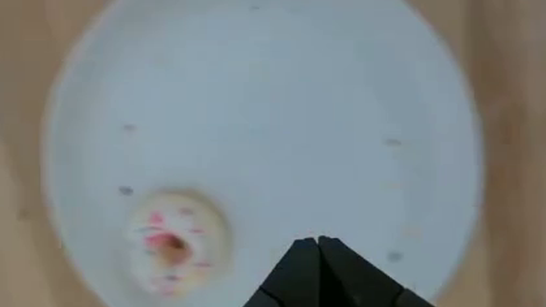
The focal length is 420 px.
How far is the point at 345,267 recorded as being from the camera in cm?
8.5

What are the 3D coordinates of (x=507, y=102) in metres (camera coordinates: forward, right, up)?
(0.196, 0.109, 0.024)

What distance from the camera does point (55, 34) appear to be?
20.1 cm

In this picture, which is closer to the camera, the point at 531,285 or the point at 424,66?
the point at 424,66

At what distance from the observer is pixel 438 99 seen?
18.1 centimetres

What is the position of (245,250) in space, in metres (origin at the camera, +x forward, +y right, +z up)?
(0.212, -0.014, -0.049)

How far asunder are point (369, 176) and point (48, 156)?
0.149 m

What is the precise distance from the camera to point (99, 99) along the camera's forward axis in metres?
0.196

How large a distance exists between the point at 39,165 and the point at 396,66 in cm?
18.2

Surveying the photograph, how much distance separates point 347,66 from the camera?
19.3 centimetres

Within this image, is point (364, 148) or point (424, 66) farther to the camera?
point (364, 148)

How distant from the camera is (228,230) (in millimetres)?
211

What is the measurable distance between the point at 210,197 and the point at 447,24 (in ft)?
0.447

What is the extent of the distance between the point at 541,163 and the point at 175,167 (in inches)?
6.95

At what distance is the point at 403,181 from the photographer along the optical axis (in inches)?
7.92

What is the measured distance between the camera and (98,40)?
18.2 cm

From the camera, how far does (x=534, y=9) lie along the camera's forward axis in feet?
0.615

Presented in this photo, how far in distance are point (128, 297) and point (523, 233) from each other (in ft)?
0.654

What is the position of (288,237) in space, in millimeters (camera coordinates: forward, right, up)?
(210, 8, -42)

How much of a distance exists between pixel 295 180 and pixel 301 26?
0.071 meters
